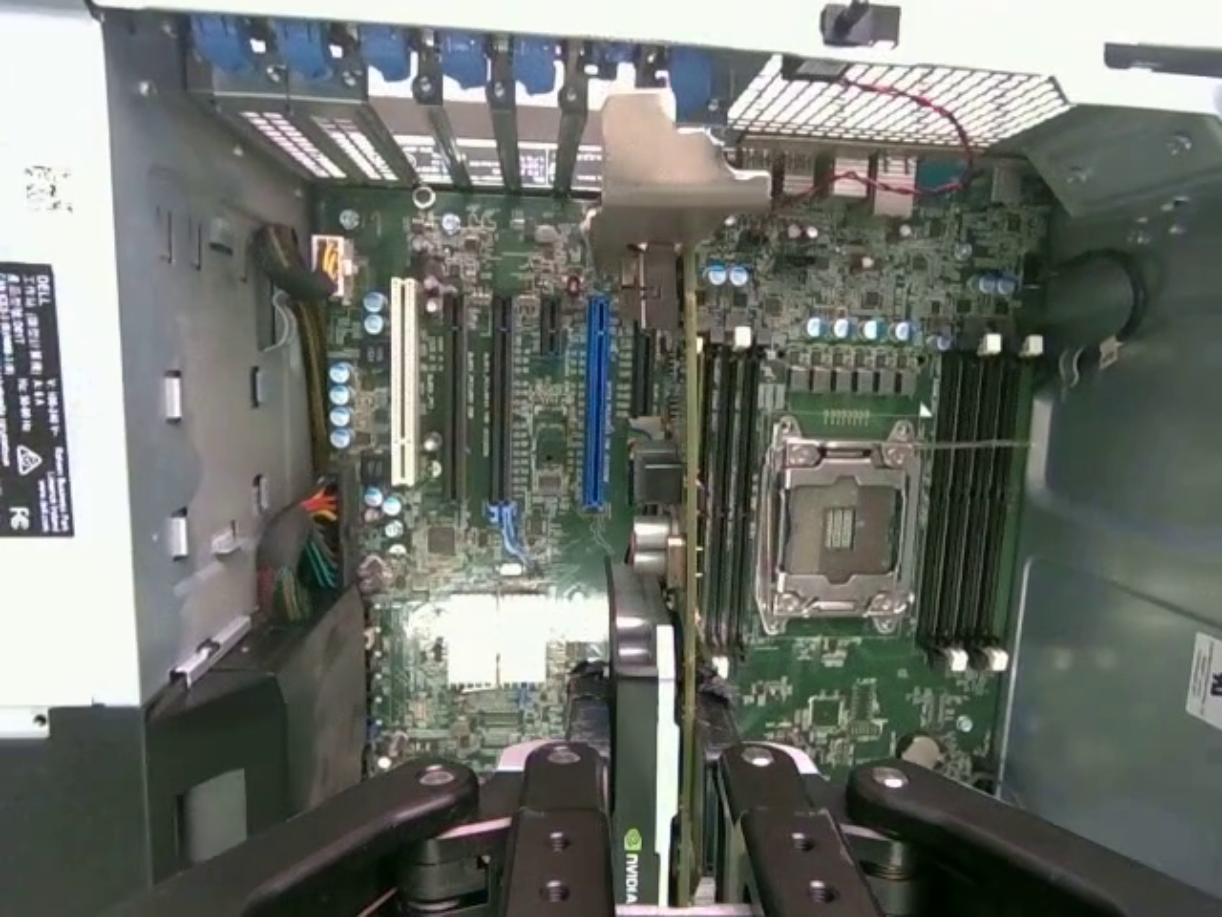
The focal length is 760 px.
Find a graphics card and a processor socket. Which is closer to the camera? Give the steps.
Graphics card: at (646, 767), depth ≈ 12.6 cm
Processor socket: at (833, 524), depth ≈ 35.0 cm
Compare the depths: 12.6 < 35.0
Answer: graphics card
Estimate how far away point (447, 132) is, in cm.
24.0
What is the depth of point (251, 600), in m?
0.259
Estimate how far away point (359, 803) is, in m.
0.092
